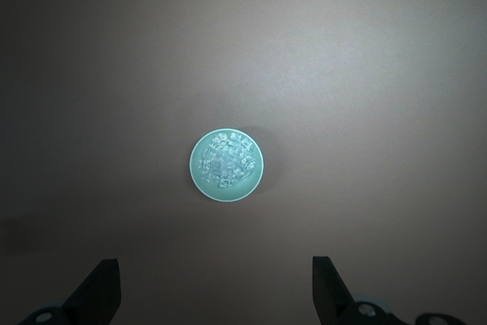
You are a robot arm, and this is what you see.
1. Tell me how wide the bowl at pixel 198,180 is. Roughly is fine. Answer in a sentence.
Measured across, the bowl at pixel 198,180 comes to 140 mm.
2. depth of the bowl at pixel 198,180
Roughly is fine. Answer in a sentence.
The z-distance from the camera to the bowl at pixel 198,180 is 625 mm.
